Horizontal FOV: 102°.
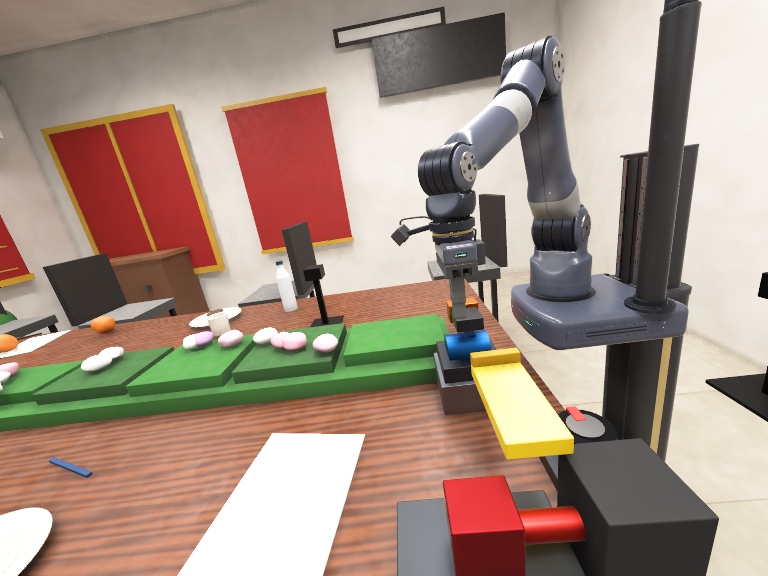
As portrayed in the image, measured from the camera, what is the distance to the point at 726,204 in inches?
74.69

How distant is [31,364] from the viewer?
4.933 ft

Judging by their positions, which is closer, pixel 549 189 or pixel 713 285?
pixel 549 189

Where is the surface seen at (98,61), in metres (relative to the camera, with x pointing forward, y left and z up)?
(3.620, 3.292, 2.611)

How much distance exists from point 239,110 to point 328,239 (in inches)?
69.66

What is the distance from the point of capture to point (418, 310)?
1.401m

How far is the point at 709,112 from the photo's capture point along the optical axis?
192.3 cm

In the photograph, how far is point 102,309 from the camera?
8.651 ft

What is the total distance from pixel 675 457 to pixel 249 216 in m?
4.411

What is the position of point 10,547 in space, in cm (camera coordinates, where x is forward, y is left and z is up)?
(59.0, 70.2, -48.8)

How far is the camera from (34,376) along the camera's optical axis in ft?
3.707

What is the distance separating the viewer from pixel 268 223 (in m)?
4.020

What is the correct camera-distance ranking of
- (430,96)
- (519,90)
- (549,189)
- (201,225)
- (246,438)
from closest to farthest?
(519,90)
(549,189)
(246,438)
(430,96)
(201,225)

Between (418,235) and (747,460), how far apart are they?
329.7 centimetres

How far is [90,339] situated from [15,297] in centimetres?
317.1

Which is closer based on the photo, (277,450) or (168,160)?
(277,450)

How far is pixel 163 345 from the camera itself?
147.4 cm

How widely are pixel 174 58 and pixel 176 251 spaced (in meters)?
2.197

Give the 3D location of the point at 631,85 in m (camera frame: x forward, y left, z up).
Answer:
(2.494, -1.966, 1.609)

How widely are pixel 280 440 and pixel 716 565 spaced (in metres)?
1.452

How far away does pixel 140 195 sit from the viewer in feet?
13.002

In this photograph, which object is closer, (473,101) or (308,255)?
(308,255)

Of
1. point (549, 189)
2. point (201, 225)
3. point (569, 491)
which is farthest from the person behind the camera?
point (201, 225)
